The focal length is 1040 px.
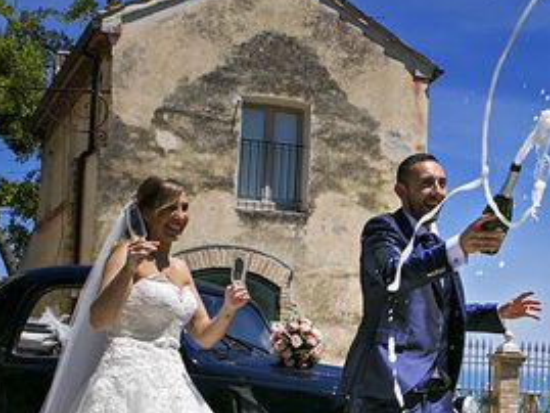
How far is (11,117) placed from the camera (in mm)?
33905

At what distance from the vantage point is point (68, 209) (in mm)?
20893

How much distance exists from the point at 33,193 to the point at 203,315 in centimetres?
3036

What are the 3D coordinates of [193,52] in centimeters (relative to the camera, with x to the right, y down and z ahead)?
(-138, -263, 1840)

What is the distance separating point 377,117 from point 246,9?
2975 millimetres

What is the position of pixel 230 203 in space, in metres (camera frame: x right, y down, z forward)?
(-0.77, -0.04, 18.34)

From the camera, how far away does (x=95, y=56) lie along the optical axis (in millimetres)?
19173

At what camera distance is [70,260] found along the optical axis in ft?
66.8

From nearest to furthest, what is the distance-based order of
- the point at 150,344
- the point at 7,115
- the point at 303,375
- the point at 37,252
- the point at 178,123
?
the point at 150,344, the point at 303,375, the point at 178,123, the point at 37,252, the point at 7,115

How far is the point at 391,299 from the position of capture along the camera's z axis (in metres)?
4.63

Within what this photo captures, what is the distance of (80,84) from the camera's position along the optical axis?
21.2 m

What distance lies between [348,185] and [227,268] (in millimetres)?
2650

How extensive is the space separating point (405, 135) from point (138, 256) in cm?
1464

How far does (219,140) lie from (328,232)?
248cm

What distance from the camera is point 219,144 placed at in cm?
1837

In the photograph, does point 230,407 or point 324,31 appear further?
point 324,31

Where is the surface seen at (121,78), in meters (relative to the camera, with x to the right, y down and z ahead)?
(-2.54, -2.12, 18.03)

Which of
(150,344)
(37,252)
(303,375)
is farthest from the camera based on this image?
(37,252)

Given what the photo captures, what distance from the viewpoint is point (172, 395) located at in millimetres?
4924

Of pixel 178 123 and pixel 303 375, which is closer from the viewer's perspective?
pixel 303 375

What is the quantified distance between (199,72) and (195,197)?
2155 millimetres

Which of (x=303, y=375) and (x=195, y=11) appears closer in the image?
(x=303, y=375)

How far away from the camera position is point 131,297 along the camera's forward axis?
199 inches
